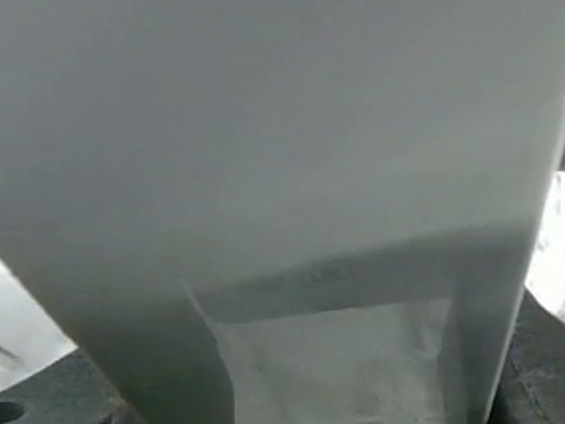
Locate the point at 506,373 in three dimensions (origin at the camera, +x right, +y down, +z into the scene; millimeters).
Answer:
(23, 16, 86)

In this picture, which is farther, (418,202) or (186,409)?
(186,409)

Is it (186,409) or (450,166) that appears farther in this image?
(186,409)

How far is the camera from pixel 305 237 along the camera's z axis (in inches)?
2.32

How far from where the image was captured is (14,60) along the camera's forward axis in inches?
1.75

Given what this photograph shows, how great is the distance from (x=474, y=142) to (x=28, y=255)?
31 mm

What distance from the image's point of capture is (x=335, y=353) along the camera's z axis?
76 mm

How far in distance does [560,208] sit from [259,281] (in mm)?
302

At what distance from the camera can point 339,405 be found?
86 millimetres

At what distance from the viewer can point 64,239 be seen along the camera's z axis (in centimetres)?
5.9

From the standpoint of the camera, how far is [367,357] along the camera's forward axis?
77 mm

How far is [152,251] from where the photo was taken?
0.199 ft

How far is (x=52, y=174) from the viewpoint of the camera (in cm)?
5.3

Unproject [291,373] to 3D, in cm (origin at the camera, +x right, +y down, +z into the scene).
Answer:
(0.1, 1.4, 8.0)

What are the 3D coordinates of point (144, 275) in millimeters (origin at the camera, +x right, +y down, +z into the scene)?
(-9, 4, 63)

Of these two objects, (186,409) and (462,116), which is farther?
(186,409)

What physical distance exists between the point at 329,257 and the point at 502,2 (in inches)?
1.03

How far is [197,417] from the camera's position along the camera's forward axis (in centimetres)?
8.6

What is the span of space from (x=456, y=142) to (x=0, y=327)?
191 millimetres

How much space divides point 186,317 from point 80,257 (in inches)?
0.45
